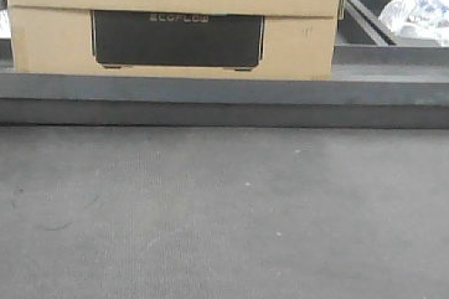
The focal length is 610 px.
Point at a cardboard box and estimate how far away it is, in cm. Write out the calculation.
Location: (129, 19)
Edge pixels: (11, 21), (336, 21)
Apparent size = 336 - 11 = 325 px
Actual size ≈ 46.2 cm
Depth = focal length * actual size / apparent size = 610 * 46.2 / 325 = 86.7 cm
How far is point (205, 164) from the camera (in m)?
0.851
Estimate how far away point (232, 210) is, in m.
0.760
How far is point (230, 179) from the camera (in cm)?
82.2
